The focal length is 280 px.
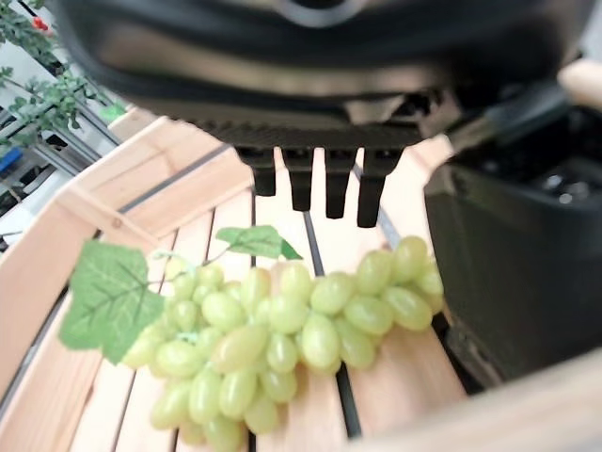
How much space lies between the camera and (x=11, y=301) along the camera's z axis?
0.816 ft

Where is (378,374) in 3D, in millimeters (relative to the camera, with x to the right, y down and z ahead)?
(32, 73, 147)

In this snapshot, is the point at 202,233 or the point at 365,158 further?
the point at 202,233

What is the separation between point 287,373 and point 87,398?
21.8 centimetres

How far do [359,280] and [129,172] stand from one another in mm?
312

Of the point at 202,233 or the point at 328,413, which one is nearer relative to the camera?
the point at 328,413

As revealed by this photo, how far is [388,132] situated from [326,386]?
140 mm

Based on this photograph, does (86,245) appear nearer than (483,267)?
No

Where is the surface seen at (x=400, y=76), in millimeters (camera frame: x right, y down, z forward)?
(15, -27, 50)

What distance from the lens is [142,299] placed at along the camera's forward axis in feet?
0.654

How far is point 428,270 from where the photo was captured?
152mm

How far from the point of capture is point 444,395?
12.7 centimetres

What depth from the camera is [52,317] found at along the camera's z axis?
266 mm

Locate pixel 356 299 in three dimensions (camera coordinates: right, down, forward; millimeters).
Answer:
(21, 35, 151)

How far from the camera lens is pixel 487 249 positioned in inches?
2.51

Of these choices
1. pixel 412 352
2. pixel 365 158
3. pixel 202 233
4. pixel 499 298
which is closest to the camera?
pixel 499 298

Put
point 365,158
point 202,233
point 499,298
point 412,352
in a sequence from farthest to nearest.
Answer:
point 202,233
point 412,352
point 365,158
point 499,298

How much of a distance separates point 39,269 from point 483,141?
385mm

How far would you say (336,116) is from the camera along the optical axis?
6.1 cm

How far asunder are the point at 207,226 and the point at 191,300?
0.464 ft

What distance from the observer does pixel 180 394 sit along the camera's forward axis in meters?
0.162

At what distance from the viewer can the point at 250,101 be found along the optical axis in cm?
5.8

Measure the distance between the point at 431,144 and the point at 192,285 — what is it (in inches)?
8.44
